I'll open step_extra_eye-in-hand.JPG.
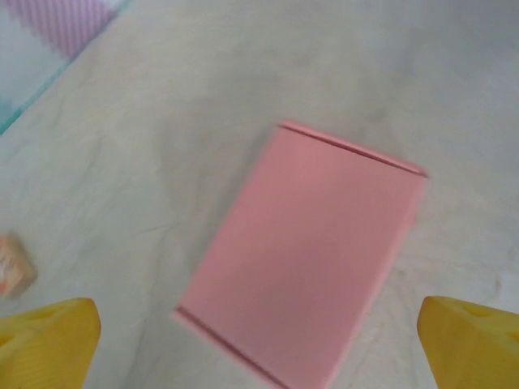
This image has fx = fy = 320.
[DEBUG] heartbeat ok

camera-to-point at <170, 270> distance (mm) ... 263
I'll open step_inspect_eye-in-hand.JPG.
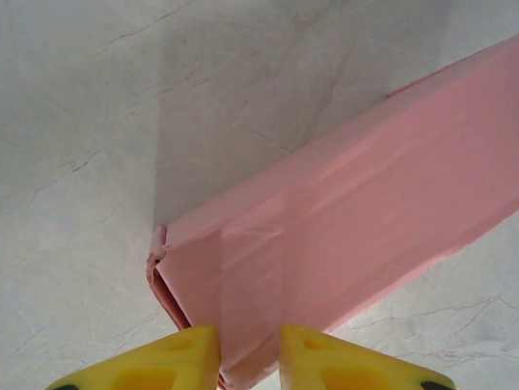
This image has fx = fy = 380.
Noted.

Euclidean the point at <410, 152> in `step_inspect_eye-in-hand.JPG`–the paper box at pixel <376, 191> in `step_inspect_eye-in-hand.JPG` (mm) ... 15
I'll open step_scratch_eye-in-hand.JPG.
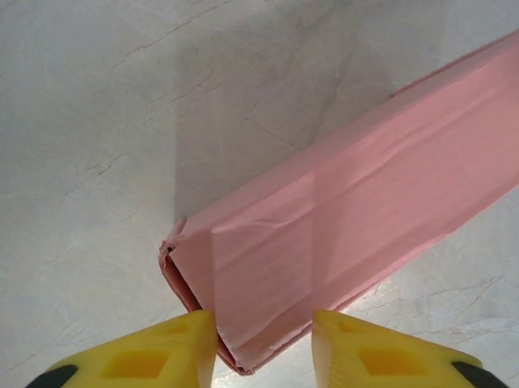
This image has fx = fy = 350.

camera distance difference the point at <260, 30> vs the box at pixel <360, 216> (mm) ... 97
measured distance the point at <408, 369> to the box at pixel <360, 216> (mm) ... 41
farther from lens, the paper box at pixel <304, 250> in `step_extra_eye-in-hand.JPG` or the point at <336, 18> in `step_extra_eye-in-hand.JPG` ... point at <336, 18> in `step_extra_eye-in-hand.JPG`
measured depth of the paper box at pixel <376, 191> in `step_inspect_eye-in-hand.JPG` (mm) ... 101
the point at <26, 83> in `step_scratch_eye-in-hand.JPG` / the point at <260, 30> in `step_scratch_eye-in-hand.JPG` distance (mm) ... 125
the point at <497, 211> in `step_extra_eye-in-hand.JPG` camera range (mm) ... 206
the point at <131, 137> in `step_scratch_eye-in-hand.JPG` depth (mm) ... 182
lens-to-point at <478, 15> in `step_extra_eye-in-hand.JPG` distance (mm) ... 253
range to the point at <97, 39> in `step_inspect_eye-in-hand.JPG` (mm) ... 179
